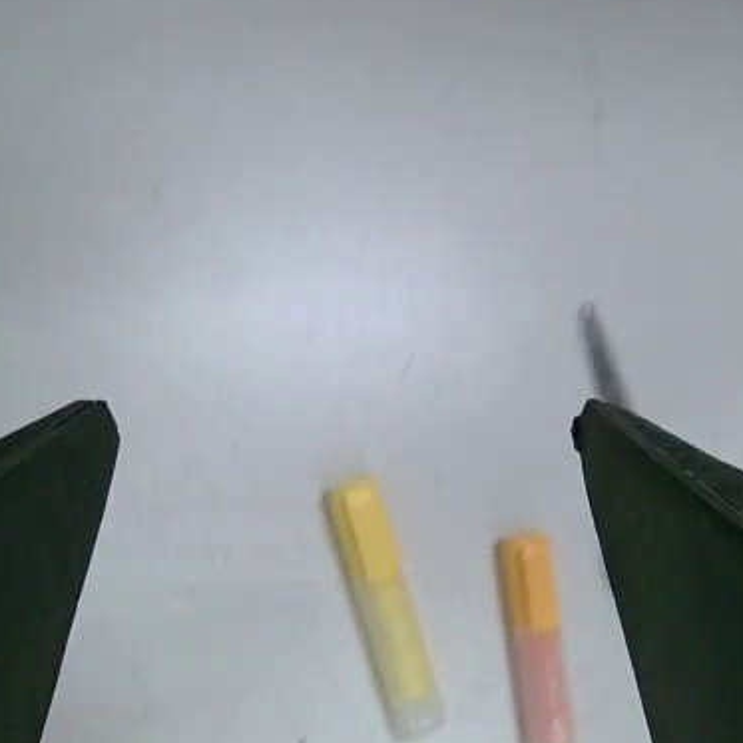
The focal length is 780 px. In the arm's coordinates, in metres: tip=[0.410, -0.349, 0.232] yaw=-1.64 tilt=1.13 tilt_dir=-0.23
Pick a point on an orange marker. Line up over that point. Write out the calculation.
Orange marker: at (532, 608)
Going straight down, the gripper lands at: (203, 465)
Offset right in the picture ~ 0.156 m
Offset up in the picture ~ -0.065 m
Picture right, in the arm's axes = (cos(yaw), sin(yaw)) = (cos(-1.64), sin(-1.64)) = (-0.069, -0.998)
Picture up, in the arm's axes = (-sin(yaw), cos(yaw)) = (0.998, -0.069)
Move = offset right * picture right + offset up * picture up = 0.156 * (-0.069, -0.998) + (-0.065) * (0.998, -0.069) = (-0.076, -0.151) m
New position = tip + move = (0.410, -0.349) + (-0.076, -0.151) = (0.334, -0.500) m
Length of the move = sqrt((-0.076)**2 + (-0.151)**2) = 0.169 m
Lined up to begin with (within 0.02 m)? 0.169 >= 0.02, so no
